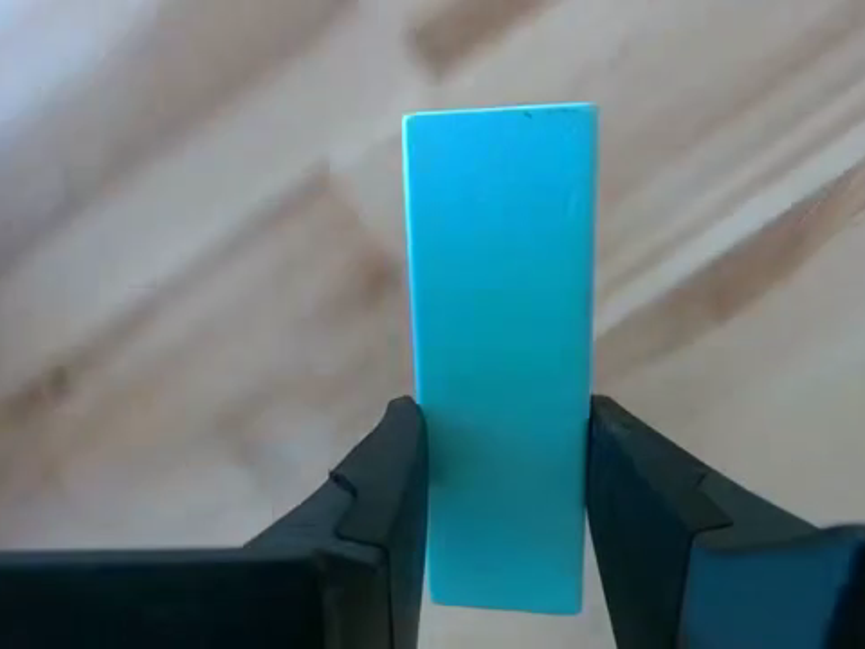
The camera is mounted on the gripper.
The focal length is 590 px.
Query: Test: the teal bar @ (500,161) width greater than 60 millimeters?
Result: no
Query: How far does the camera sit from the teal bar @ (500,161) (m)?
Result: approx. 0.09 meters
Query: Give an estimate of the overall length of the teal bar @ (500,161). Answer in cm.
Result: approx. 9 centimeters
